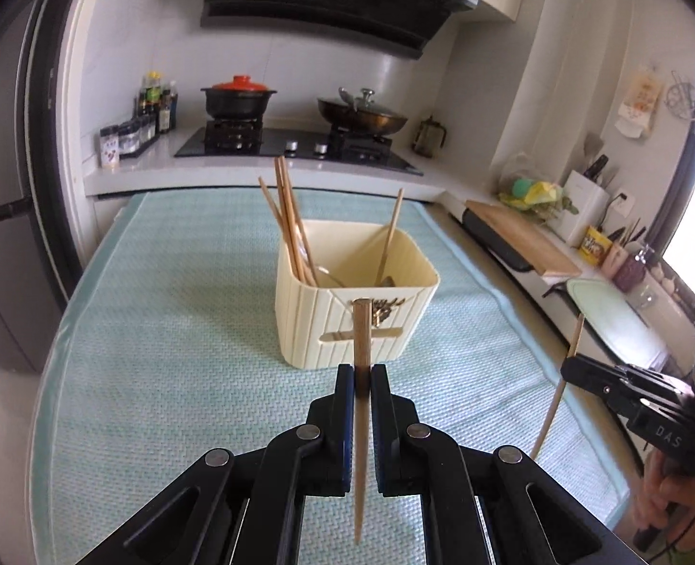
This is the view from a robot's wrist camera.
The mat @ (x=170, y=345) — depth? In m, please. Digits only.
0.312
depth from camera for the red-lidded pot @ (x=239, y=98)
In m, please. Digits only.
0.719
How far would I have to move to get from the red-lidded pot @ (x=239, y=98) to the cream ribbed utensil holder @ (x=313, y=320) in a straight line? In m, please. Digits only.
0.787
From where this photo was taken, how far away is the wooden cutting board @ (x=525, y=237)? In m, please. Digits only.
0.645
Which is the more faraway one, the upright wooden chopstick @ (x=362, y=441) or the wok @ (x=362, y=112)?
wok
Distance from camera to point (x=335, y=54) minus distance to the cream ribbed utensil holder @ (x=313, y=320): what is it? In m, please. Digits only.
0.675
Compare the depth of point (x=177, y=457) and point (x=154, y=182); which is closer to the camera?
point (x=177, y=457)
